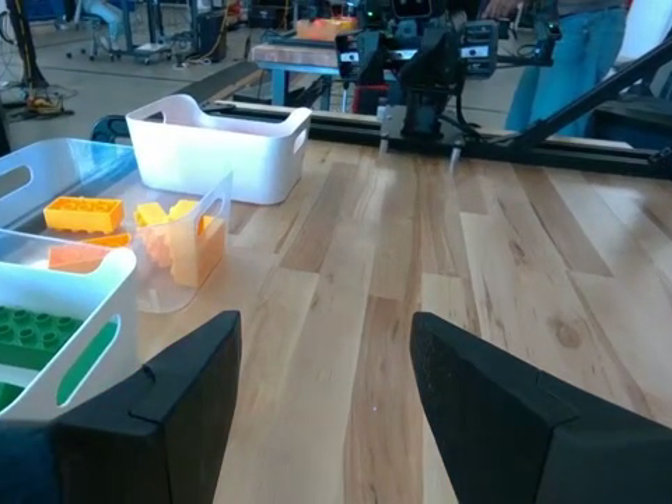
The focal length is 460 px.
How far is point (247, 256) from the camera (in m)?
0.42
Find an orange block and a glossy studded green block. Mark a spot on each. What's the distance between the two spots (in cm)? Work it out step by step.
Orange block: pixel (70, 258), depth ≈ 33.2 cm
Glossy studded green block: pixel (17, 338), depth ≈ 28.5 cm
Offset in the image plane ≈ 5.1 cm
Depth offset = 33.2 - 28.5 = 4.7 cm
Distance = √(offset in the image plane² + depth offset²) = √(5.1² + 4.7²) = 6.9 cm
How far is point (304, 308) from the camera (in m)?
0.36
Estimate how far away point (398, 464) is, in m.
0.25
